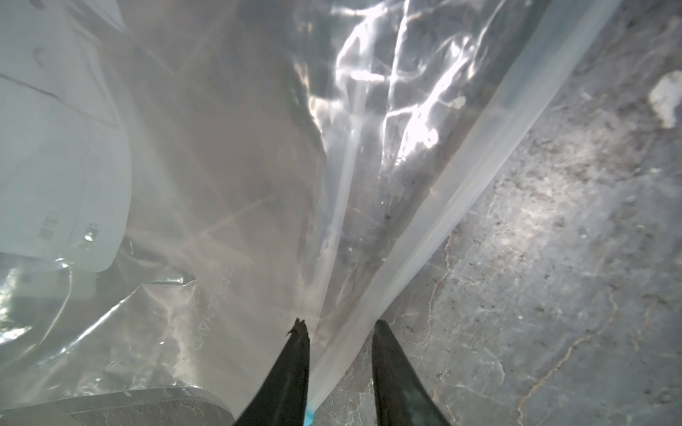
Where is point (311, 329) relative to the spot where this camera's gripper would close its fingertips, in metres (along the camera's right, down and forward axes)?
(-0.016, 0.013, 0.032)

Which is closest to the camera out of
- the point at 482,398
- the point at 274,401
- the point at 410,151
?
the point at 274,401

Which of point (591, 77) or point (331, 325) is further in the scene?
point (331, 325)

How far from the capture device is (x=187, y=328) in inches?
5.74

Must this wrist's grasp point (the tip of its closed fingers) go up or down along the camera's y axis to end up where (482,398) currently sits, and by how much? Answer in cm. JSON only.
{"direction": "down", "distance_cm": 3.1}

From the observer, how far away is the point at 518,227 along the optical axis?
8.1 centimetres

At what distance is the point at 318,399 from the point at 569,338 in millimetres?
127

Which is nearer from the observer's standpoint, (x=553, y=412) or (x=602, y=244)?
(x=602, y=244)

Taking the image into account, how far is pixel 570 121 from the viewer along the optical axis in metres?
0.07

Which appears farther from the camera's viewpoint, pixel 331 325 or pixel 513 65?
pixel 331 325

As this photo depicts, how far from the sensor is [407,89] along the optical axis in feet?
0.25

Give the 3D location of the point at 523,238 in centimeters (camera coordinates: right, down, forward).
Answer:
(6.3, 1.1, 8.2)

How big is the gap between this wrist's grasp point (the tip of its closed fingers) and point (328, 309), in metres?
0.03

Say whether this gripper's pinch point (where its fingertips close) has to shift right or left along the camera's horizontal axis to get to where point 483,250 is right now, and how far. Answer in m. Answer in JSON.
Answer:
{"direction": "right", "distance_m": 0.052}

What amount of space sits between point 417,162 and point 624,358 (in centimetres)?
9.7

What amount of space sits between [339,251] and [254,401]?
0.187 feet

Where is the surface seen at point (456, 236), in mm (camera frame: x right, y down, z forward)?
(43, 11, 88)

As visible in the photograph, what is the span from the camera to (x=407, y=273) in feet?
0.32

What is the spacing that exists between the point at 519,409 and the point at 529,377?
0.058 ft

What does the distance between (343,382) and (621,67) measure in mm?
158

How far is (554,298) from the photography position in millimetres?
85

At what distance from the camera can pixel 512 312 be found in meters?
0.09

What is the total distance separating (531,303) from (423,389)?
0.177ft

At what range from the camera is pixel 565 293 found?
0.08m

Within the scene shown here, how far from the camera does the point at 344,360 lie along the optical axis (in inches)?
4.93

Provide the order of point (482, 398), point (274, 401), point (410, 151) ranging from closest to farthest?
point (274, 401)
point (410, 151)
point (482, 398)

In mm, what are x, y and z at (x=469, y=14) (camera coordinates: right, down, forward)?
(36, -50, 67)
